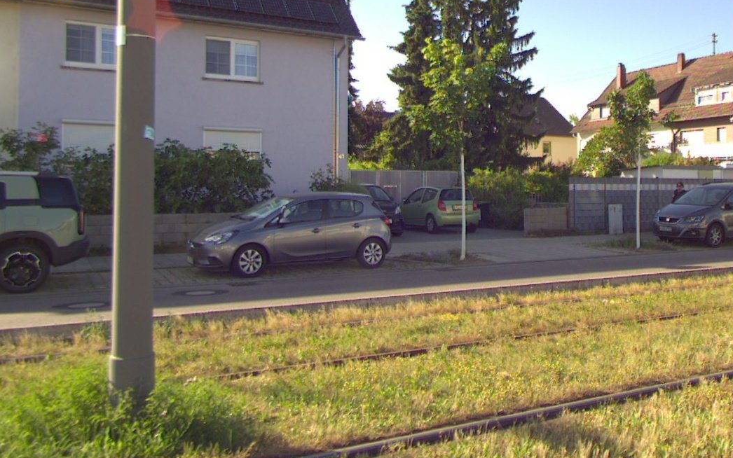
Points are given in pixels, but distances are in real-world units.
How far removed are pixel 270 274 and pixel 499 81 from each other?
3281 cm

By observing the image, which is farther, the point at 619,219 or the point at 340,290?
the point at 619,219

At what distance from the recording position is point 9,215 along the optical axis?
11118 millimetres

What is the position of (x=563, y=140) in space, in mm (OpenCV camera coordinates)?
(21809, -9356, 74128)

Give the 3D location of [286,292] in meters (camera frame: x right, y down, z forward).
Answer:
(-1.14, 0.88, 10.39)

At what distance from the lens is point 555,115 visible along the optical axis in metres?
75.1

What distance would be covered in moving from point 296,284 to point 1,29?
1369 centimetres

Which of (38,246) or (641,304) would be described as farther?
(38,246)

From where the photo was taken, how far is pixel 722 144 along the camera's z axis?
4446 cm

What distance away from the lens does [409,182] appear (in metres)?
25.5

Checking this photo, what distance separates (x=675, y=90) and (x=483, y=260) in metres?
43.8

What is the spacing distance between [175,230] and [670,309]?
36.7 feet

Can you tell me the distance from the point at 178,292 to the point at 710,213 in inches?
566

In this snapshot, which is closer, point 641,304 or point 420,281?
point 641,304

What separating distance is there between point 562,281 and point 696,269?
118 inches

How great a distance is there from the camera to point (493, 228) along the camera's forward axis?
21.8 metres

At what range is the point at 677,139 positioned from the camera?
49995mm

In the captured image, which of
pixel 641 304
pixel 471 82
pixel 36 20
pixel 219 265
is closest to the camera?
pixel 641 304

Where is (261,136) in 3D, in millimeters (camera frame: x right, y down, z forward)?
(-3403, -2950, 22937)

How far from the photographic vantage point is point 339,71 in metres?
24.0

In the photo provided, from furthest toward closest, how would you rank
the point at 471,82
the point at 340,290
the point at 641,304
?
the point at 471,82 > the point at 340,290 > the point at 641,304

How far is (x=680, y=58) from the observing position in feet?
178

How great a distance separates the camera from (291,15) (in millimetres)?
22781
